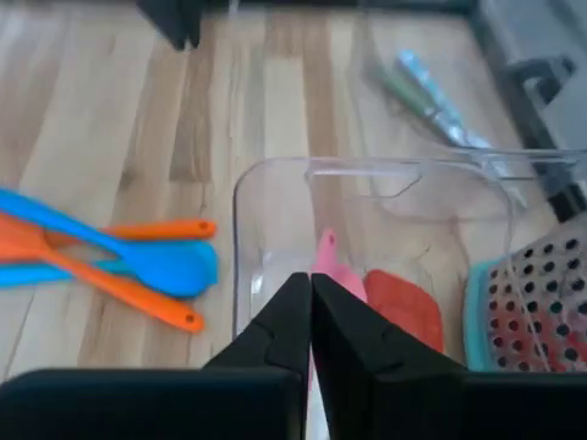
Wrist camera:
From the lens, the surface at column 321, row 132 is about 41.3 centimeters away.
The camera is separated from the surface at column 188, row 253 by 32.2 centimeters.
As far as I can tell, the surface at column 91, row 242 is 32.0 centimeters from the camera.
